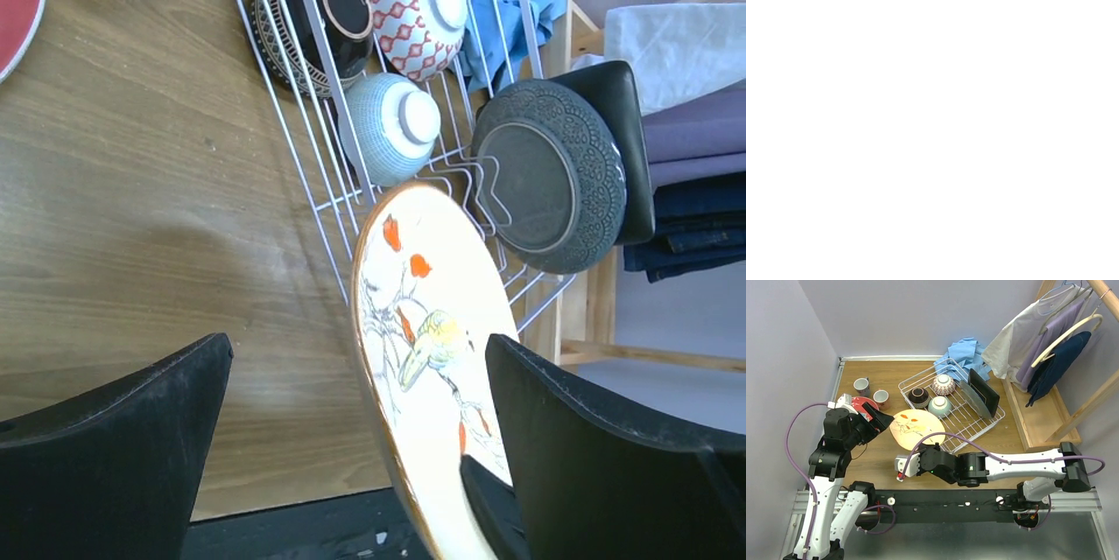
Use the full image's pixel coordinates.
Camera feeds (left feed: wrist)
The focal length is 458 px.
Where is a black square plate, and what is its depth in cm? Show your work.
Position in the image: (612, 111)
Edge pixels: (586, 67), (653, 228)
Span in pixels = sqrt((653 - 586)^2 + (228 - 67)^2) = 174 px
True span ≈ 17.5 cm
Depth = focal length * true span / span in pixels = 458 * 17.5 / 174 = 46.1 cm
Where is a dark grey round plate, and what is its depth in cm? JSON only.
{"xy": [548, 180], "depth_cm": 45.8}
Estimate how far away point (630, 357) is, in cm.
69.6
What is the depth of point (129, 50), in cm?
32.8
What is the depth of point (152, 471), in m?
0.099
